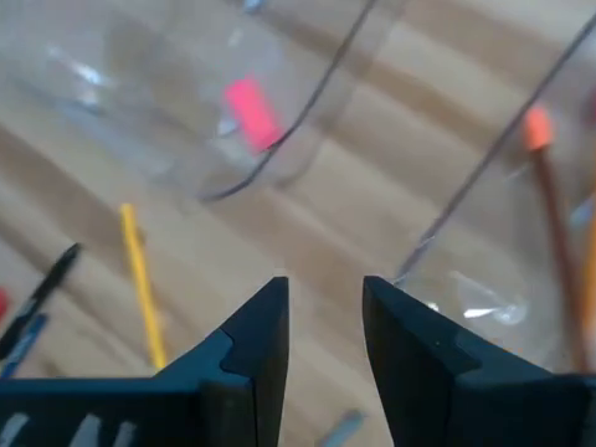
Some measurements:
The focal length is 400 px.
Hey, is the orange-red cap @ 537,123 within 9.8 cm of your fingertips right now? Return JSON.
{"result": false}
Alignment to the pink eraser @ 243,94, two components please: lateral and vertical. [centimetres] Return JSON. Positive means right and up.
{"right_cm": -4.6, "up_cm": 4.2}
How far must the jaws travel forward to reach the level of the pink eraser @ 243,94? [centimetres] Return JSON.
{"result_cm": 21.4}
